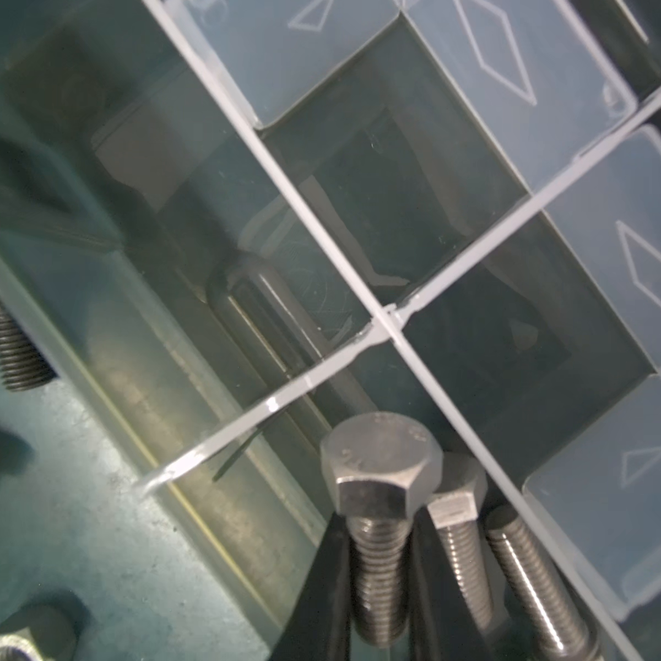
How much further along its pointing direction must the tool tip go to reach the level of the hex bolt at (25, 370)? About 4 centimetres.
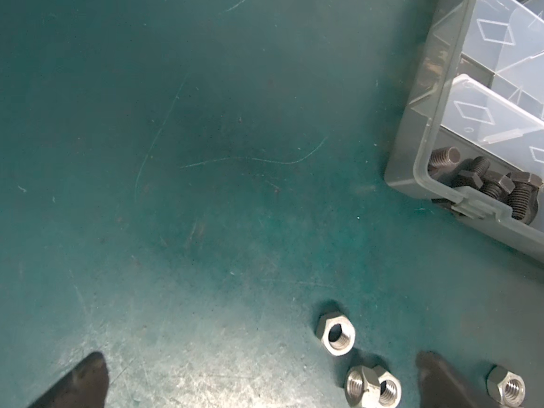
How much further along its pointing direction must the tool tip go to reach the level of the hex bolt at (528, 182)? About 16 centimetres.
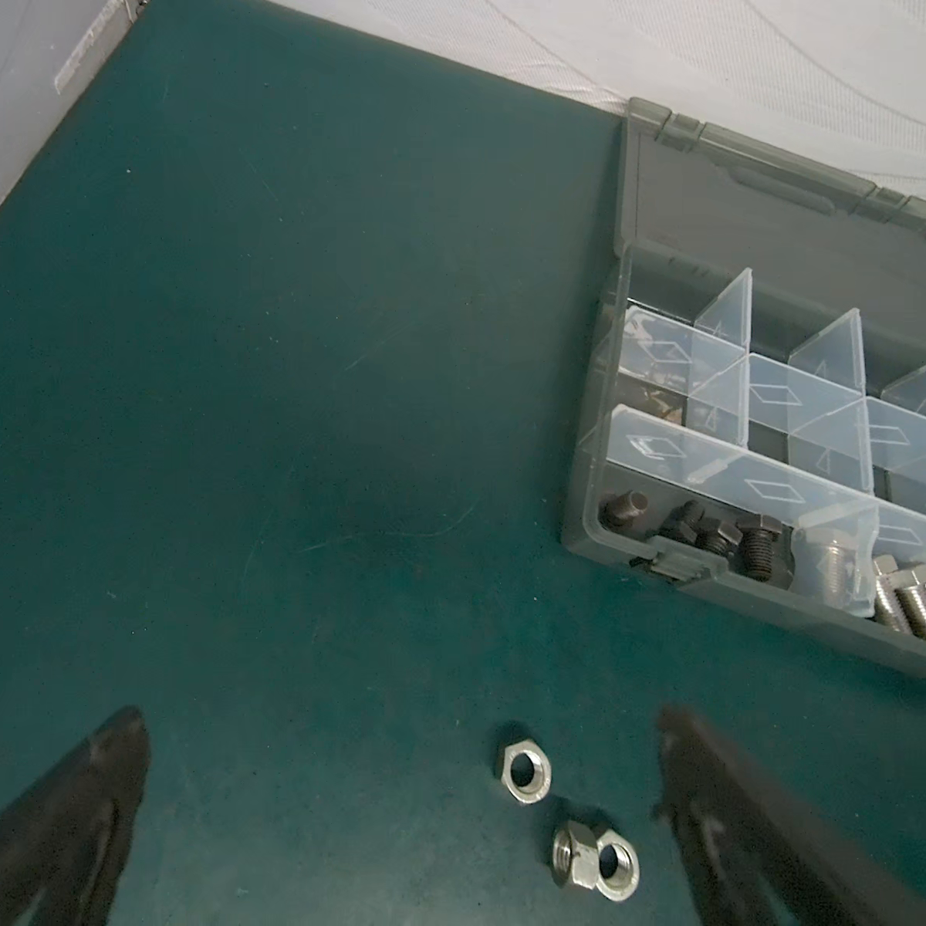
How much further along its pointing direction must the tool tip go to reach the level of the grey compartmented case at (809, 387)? About 23 centimetres.
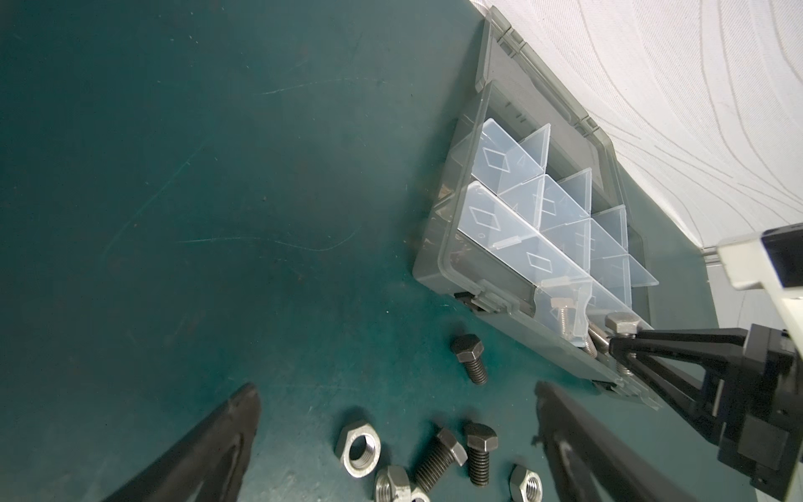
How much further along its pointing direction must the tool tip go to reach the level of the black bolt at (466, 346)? About 10 centimetres.
